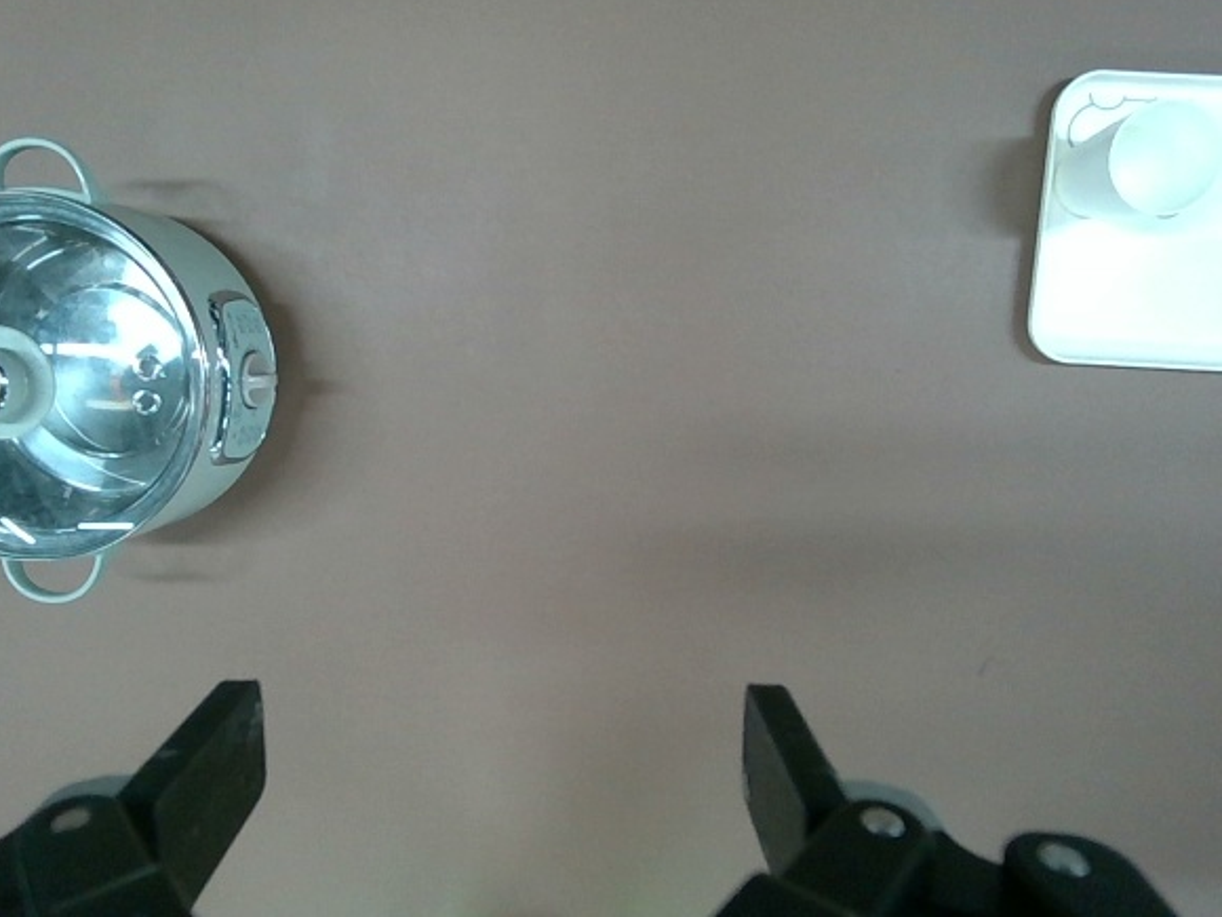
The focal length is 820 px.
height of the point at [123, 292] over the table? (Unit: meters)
0.058
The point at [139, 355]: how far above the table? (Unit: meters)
0.060
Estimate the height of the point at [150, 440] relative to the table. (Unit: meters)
0.065
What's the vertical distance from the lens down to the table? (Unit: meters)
0.652
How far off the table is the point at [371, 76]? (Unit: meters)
0.000
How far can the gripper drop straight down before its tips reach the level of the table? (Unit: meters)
0.495
